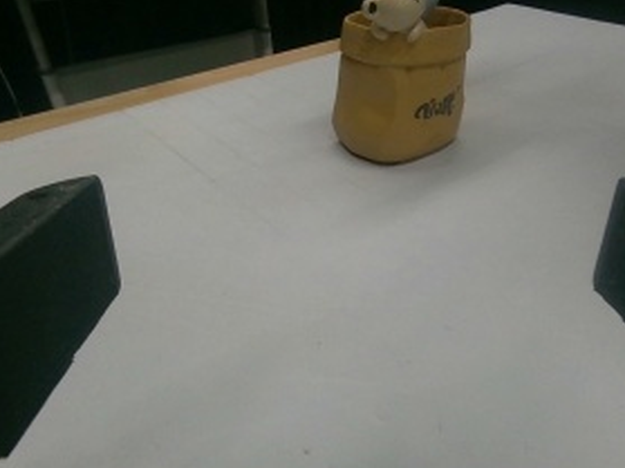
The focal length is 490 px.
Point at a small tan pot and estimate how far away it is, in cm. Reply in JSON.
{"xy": [399, 99], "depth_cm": 27.4}
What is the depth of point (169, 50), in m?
1.666
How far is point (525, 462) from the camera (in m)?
0.145
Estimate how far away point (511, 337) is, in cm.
18.6
